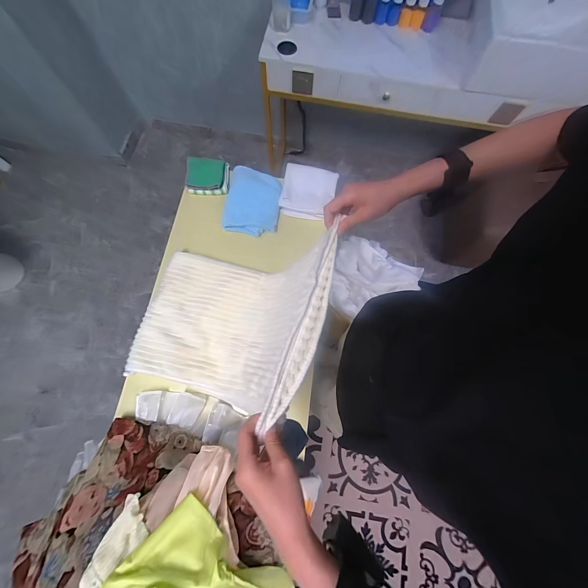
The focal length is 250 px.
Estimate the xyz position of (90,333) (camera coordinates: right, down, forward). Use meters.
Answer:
(-1.178, 0.228, 1.463)

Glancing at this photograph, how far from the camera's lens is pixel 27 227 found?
170.7 cm

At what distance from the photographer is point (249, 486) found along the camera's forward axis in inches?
10.98

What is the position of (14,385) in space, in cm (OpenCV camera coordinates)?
(-152.5, 50.2, 137.9)

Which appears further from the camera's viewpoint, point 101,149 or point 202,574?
point 101,149

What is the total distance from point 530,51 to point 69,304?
2.48m

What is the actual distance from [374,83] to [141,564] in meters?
1.59

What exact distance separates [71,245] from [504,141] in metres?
2.18

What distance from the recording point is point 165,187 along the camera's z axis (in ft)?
5.71

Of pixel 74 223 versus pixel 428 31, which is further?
pixel 74 223

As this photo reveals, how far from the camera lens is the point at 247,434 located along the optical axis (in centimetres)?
31.6

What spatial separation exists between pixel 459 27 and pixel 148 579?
194.6cm

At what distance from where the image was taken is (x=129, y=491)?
1.665 feet

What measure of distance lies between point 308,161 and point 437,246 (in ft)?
3.71

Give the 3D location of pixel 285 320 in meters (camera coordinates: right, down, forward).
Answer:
(-0.019, 0.058, 0.565)

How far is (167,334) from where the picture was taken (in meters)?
0.68

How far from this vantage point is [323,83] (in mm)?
1072

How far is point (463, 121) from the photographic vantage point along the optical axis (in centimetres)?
108.8

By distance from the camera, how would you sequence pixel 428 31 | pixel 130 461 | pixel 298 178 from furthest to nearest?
pixel 428 31, pixel 298 178, pixel 130 461

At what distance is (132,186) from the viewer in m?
1.70

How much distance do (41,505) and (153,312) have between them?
4.290 feet

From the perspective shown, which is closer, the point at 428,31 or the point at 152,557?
the point at 152,557

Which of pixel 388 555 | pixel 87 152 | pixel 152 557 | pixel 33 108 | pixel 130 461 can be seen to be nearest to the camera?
pixel 152 557
